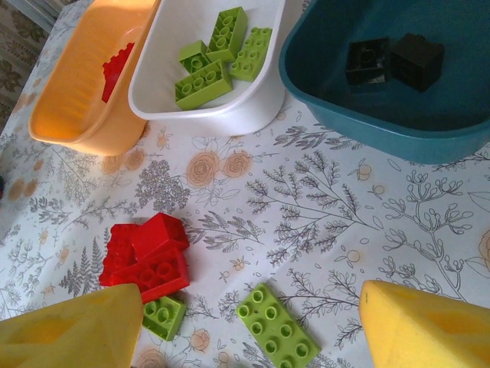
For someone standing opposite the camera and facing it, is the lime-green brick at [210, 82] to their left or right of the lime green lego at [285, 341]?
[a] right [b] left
a
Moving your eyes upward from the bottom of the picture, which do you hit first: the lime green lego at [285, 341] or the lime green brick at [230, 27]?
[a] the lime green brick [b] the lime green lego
b
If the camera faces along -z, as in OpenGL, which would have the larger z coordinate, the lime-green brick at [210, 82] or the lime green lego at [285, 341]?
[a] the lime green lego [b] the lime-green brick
a
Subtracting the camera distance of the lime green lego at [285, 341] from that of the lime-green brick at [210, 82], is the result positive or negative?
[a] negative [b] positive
b
